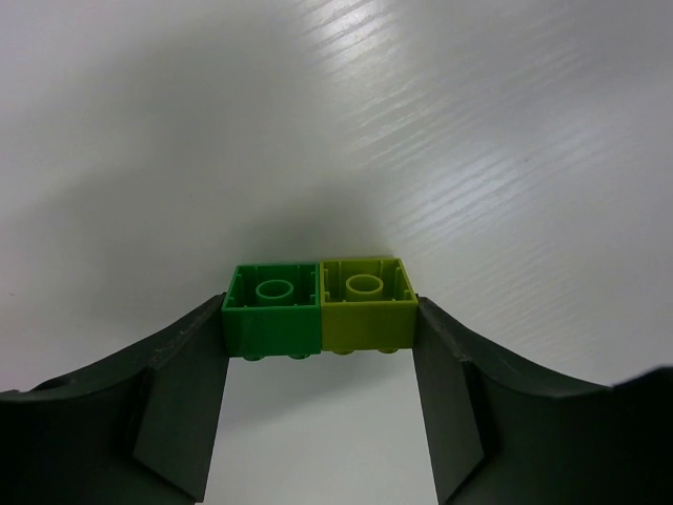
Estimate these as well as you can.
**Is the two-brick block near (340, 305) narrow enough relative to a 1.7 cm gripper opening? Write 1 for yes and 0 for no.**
0

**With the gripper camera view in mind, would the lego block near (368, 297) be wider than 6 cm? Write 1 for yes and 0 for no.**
0

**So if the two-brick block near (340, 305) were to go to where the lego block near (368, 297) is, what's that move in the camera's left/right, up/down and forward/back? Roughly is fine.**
1 cm to the right, 0 cm up and 1 cm forward.

